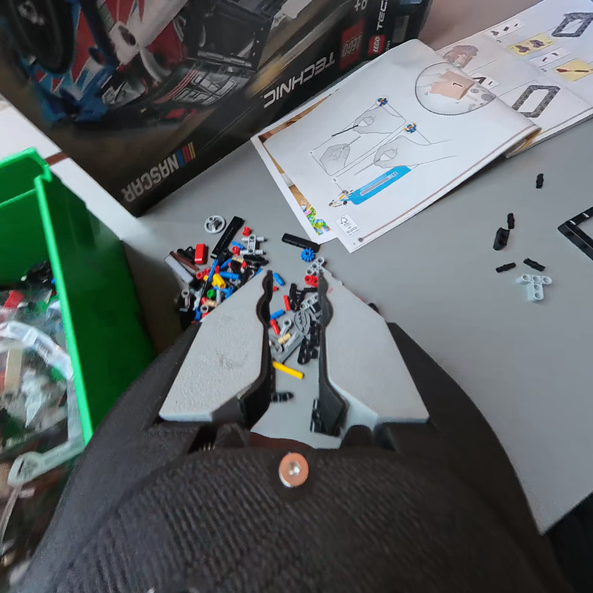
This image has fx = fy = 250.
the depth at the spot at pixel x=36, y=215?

9.0in.

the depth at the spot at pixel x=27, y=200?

8.5in.

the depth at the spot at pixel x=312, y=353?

8.6in.

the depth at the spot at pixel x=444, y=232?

9.9in.

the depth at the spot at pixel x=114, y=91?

8.1in.

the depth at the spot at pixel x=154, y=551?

1.6in.

